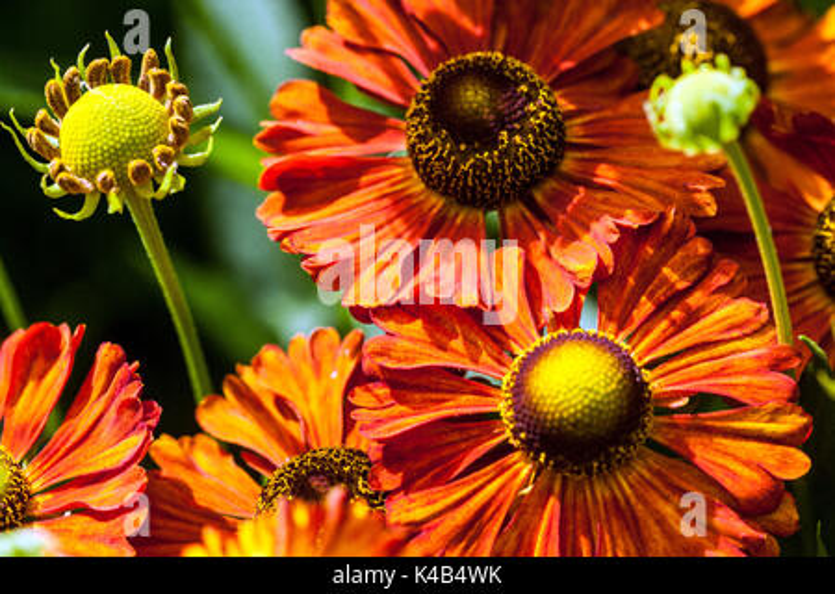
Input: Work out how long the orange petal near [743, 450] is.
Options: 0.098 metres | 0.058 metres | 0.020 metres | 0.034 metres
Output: 0.020 metres
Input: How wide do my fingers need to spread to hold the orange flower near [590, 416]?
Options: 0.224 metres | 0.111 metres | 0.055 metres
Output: 0.055 metres
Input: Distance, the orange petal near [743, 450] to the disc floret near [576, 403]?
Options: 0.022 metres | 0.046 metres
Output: 0.022 metres
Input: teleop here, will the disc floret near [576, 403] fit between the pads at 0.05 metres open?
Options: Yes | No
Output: Yes
